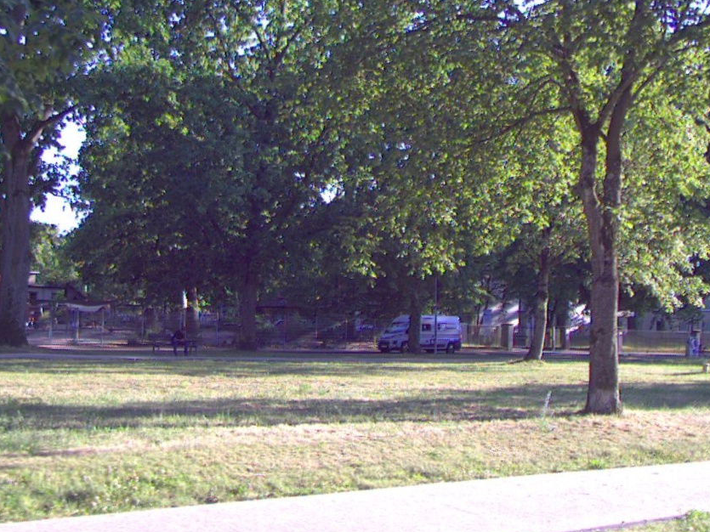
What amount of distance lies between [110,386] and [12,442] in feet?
21.2

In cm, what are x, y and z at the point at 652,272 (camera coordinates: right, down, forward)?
(1029, 27, 3127)

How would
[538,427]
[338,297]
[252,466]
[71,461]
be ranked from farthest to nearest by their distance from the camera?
[338,297], [538,427], [252,466], [71,461]

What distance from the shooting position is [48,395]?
36.5ft

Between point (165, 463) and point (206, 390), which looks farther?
point (206, 390)

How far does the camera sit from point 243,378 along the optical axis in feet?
52.8

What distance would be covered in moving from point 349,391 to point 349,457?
6235mm

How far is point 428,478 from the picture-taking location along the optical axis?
7.37 meters

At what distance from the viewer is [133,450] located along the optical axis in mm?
7082

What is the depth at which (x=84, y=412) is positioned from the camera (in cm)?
962

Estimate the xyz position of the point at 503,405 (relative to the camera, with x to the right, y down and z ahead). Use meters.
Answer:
(2.10, 1.95, 12.35)

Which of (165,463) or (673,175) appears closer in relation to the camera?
(165,463)

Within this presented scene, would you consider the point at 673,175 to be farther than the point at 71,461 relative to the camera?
Yes

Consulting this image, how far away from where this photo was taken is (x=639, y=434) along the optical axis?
34.9 ft

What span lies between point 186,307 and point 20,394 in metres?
42.0

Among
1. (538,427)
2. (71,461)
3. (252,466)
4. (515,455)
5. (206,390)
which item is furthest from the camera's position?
(206,390)

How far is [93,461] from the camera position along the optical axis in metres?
6.62

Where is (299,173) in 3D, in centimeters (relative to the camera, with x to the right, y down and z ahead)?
(-205, -315, 3021)

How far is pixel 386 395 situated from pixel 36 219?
41704 mm

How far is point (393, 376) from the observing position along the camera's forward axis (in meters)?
19.0

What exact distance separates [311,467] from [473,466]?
1.65 metres

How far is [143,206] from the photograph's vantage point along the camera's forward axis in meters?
44.5

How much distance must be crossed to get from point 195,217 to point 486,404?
90.8ft
